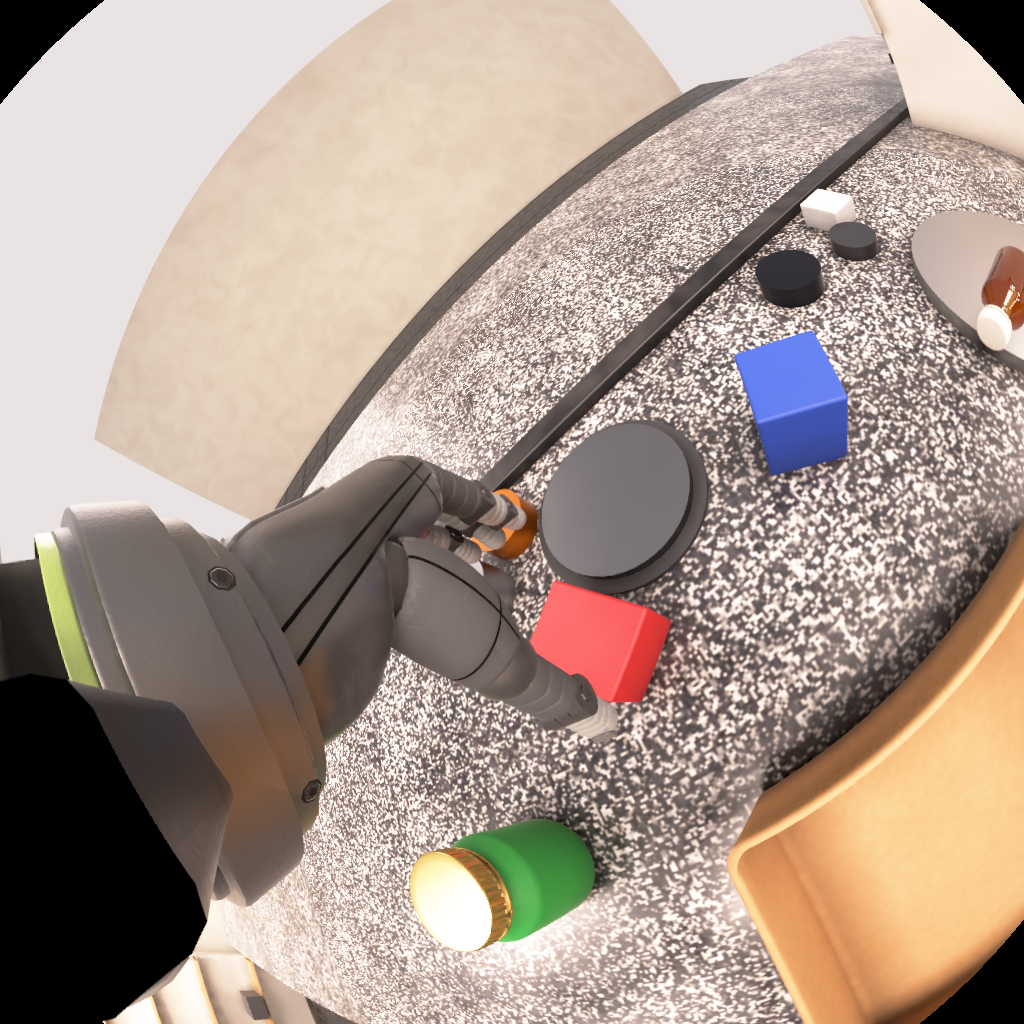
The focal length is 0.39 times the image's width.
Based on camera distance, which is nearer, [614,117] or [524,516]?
[524,516]

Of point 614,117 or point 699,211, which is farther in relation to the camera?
point 614,117

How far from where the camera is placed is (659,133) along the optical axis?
1.641 feet

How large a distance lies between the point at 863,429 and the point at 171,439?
6.187m

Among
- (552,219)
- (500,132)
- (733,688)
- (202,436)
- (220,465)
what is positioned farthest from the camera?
(220,465)

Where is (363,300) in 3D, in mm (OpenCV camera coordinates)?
(-1727, -2460, 3913)

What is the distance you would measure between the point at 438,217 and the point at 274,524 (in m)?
4.881

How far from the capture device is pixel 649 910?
126mm

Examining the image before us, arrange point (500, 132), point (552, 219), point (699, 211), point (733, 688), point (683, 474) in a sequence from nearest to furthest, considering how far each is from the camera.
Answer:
point (733, 688), point (683, 474), point (699, 211), point (552, 219), point (500, 132)

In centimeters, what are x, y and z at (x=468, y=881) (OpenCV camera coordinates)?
(-1.9, 16.5, 12.1)

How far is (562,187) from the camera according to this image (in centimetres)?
328.7

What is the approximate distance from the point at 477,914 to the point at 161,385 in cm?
581.8

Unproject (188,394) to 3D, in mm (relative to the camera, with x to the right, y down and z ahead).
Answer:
(-4118, -1496, 3679)

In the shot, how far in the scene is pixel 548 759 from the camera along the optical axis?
21.4 cm

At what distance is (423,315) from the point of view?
4.000 metres

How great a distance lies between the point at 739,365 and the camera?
17.5cm

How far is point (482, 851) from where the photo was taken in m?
0.145

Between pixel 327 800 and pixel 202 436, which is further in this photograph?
pixel 202 436

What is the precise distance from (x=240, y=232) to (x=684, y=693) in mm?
5111

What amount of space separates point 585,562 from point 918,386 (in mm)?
250

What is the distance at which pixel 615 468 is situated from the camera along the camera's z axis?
0.856ft

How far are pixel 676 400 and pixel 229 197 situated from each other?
507.0 cm

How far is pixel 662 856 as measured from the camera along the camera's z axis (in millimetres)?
142
